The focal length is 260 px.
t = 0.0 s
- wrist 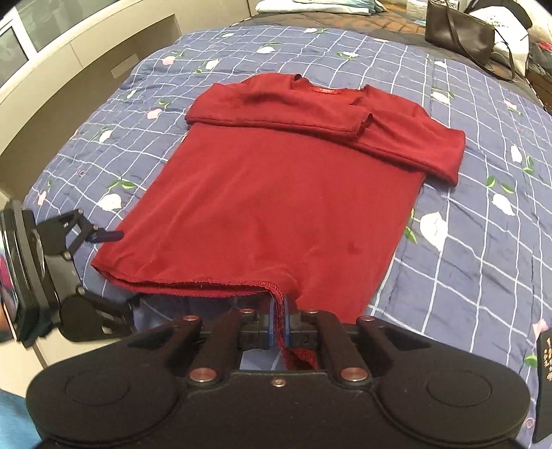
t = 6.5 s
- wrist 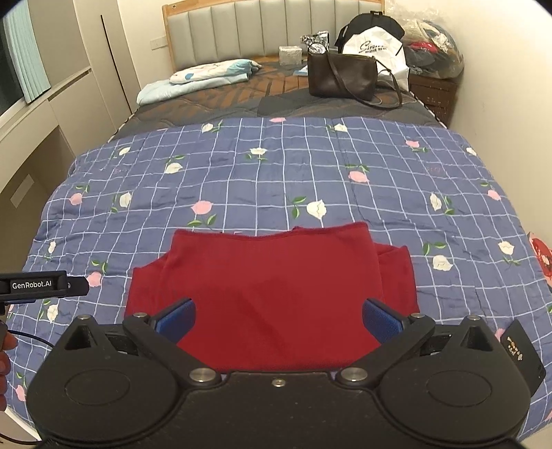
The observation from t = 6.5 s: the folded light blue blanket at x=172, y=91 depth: 110.4 cm.
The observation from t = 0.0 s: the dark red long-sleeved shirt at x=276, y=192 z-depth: 33.7 cm.
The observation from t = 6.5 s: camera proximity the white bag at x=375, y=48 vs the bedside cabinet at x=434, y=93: The white bag.
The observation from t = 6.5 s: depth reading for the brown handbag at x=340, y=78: 88.3 cm.
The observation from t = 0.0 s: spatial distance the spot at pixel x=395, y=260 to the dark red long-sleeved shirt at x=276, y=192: 17.3 cm.
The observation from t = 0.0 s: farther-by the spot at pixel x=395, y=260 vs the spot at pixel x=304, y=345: 18.1 cm.
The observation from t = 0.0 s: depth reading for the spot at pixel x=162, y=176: 38.7 cm.
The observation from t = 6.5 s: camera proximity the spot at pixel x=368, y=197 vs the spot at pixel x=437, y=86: The spot at pixel x=368, y=197.
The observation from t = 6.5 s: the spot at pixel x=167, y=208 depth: 57.8 cm.
